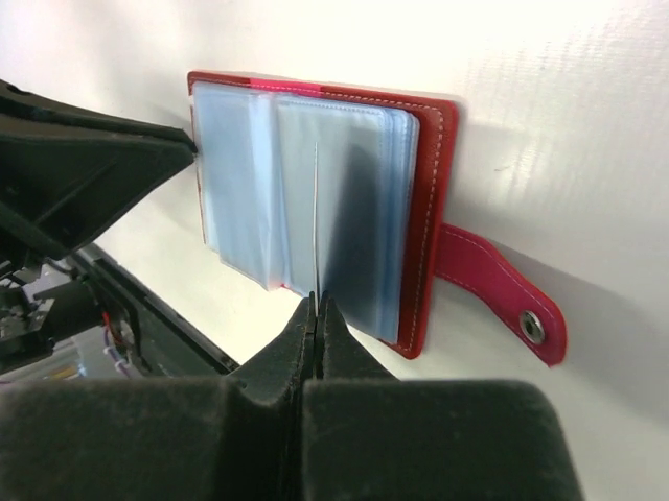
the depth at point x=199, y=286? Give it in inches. 12 in
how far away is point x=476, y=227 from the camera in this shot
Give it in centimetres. 14 cm
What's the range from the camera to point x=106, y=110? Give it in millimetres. 314 mm
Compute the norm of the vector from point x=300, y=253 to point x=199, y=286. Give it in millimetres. 144 mm
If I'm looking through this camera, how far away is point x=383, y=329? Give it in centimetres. 17 cm
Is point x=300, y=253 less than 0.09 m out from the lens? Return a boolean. false
